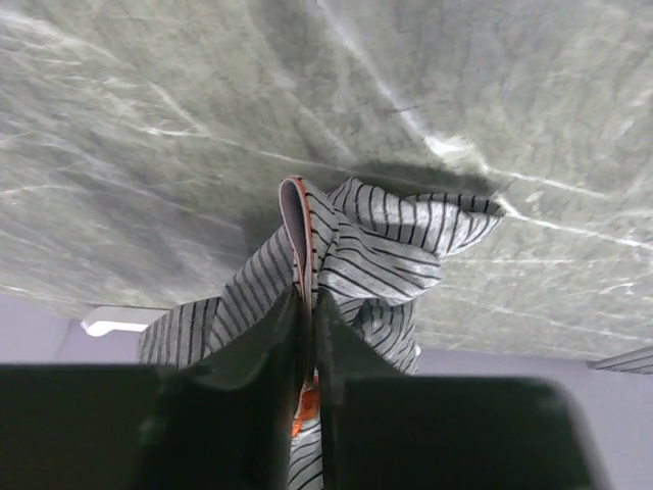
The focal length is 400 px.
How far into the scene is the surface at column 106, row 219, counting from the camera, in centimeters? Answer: 24.4 cm from the camera.
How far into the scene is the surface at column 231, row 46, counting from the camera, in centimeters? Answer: 12.1 cm from the camera.
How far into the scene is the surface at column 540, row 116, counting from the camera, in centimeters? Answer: 13.5 cm from the camera.
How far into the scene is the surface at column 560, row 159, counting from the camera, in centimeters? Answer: 15.4 cm from the camera.
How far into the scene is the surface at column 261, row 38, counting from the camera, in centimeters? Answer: 11.8 cm from the camera.
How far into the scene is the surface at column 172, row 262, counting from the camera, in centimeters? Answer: 30.2 cm from the camera.
